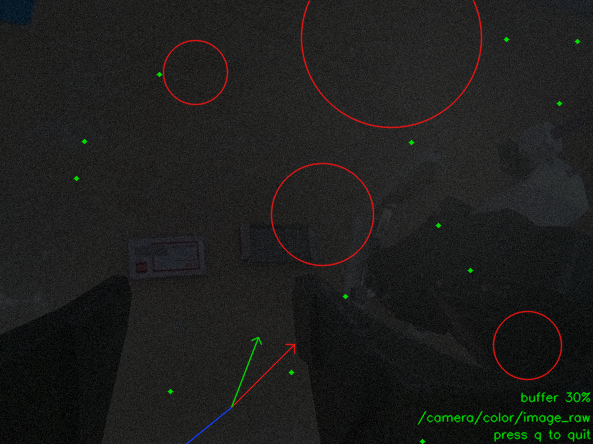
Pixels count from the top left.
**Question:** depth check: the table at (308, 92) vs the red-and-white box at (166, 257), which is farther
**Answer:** In terms of distance to the camera, between the table at (308, 92) and the red-and-white box at (166, 257) the larger belongs to the table.

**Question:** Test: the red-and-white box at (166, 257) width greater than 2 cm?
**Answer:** yes

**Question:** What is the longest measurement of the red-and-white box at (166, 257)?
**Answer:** At its longest, the red-and-white box at (166, 257) measures roughly 6.9 cm.

